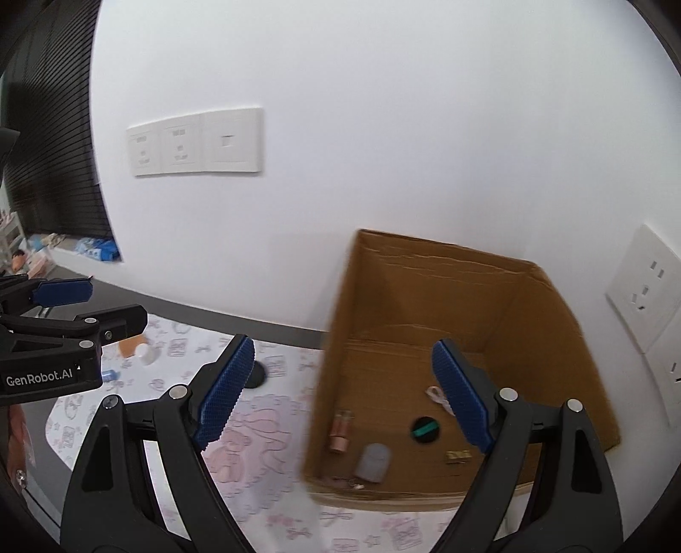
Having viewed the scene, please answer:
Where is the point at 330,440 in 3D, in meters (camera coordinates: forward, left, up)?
(0.282, 0.015, -0.217)

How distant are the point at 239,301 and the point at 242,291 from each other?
0.031 meters

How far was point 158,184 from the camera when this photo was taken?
1.083 ft

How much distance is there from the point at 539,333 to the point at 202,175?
0.515 metres

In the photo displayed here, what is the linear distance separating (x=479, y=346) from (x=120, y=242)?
2.462 feet

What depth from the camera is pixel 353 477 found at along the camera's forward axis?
0.252 m

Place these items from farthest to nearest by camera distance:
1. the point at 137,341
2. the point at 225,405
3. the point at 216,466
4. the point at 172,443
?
1. the point at 137,341
2. the point at 216,466
3. the point at 225,405
4. the point at 172,443

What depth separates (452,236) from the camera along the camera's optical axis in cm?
33.7

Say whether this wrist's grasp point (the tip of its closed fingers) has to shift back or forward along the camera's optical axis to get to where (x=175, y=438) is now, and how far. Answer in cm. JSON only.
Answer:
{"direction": "back", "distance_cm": 8.2}

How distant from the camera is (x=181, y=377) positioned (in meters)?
0.354

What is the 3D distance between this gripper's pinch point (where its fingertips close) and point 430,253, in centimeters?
24.7

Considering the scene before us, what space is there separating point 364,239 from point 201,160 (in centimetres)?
25.0

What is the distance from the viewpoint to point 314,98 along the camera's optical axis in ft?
0.828

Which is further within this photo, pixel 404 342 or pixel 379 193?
pixel 404 342

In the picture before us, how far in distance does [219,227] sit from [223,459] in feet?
1.121

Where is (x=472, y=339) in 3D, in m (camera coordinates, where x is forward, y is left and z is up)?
(0.411, -0.230, -0.124)

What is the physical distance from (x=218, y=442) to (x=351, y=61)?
51.2 centimetres

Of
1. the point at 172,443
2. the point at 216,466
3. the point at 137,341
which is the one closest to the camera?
the point at 172,443

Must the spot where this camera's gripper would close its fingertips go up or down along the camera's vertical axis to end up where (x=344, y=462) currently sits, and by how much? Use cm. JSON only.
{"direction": "down", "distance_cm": 21.1}

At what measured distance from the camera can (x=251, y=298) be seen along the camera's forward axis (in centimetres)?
45.0

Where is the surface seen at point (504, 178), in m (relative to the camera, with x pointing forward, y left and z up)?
(0.277, -0.209, 0.116)

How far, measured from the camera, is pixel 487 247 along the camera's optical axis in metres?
0.339

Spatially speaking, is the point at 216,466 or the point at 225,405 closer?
the point at 225,405

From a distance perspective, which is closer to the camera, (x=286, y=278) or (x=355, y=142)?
(x=355, y=142)

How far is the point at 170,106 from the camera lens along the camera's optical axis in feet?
0.838

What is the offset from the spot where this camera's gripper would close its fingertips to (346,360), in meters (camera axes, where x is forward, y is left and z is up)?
(0.281, -0.006, -0.113)

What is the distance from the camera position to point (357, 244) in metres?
0.325
